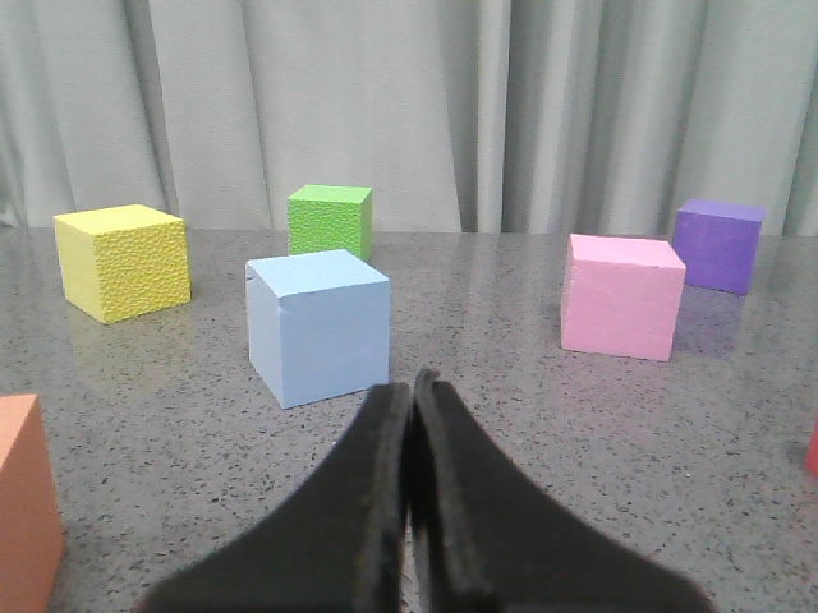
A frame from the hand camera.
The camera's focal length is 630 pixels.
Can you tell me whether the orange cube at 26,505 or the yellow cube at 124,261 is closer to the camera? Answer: The orange cube, it seems.
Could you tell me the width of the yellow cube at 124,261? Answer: Maybe 3 inches.
